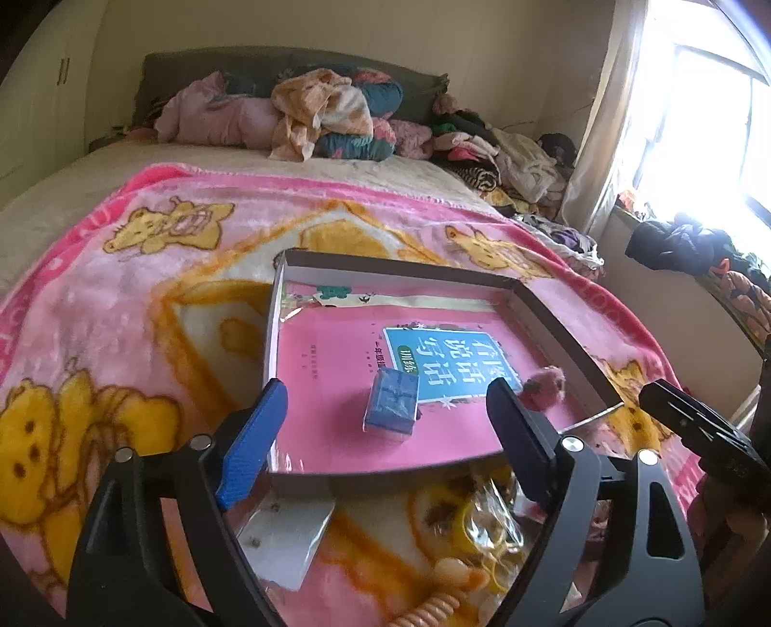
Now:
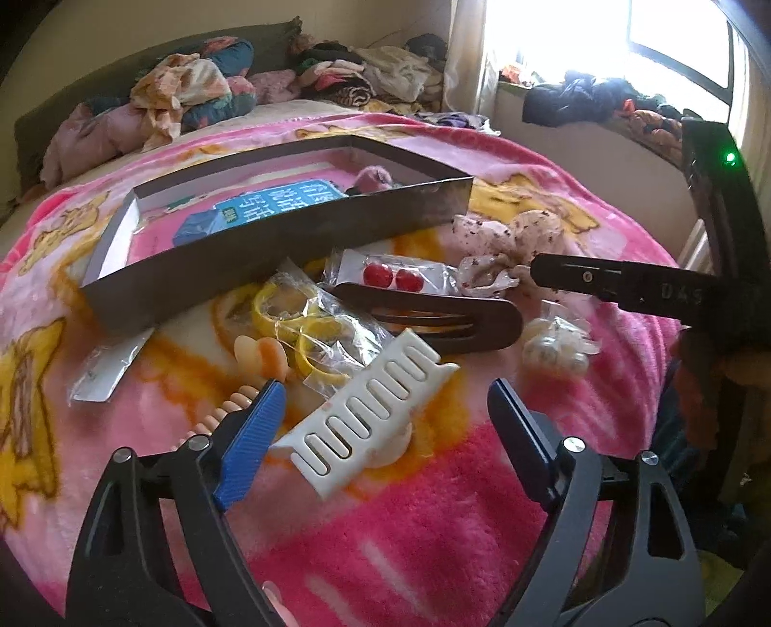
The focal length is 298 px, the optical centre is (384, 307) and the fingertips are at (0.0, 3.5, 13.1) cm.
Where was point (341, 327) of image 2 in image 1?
[521, 555]
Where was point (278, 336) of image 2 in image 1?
[483, 563]
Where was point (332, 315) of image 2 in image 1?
[519, 545]
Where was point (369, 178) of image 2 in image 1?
[552, 383]
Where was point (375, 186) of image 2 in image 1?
[555, 394]
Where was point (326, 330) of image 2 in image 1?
[512, 557]
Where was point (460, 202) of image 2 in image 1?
[606, 419]
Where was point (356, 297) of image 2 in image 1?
[534, 529]
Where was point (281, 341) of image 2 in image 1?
[484, 567]
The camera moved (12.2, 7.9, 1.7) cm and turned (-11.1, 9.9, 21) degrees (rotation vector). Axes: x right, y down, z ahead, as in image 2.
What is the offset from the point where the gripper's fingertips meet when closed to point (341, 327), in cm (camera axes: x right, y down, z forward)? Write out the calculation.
Same point in image 1: (521, 555)
Lens distortion: too large to triangulate
Depth ≈ 14.0 cm
Right of the camera = (x - centre x) · depth / focal length = (341 - 384) · 14.0 / 298 = -2.0 cm
Down from the camera = (y - centre y) · depth / focal length = (327 - 307) · 14.0 / 298 = 0.9 cm
Offset = (right, down, depth) - fingertips = (-2.0, 0.9, 14.0) - (0.0, 3.5, 13.1) = (-2.0, -2.6, 0.9) cm
Between the fingers? no
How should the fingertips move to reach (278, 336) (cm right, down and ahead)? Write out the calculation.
Same point in image 1: (483, 563)
Lens distortion: too large to triangulate
Depth ≈ 13.2 cm
Right of the camera ≈ -4.9 cm
Down from the camera ≈ 1.4 cm
Offset = (right, down, depth) - fingertips = (-4.9, 1.4, 13.2) - (0.0, 3.5, 13.1) = (-4.9, -2.1, 0.1) cm
Between the fingers? no
